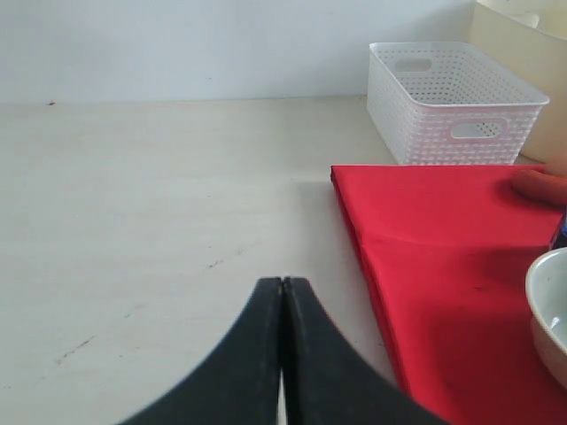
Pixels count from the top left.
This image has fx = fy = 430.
The lateral shift required before the jaws line up with the red cloth located at [443, 230] is 15cm to the right.
The estimated depth of the red cloth located at [443, 230] from the camera is 40cm.
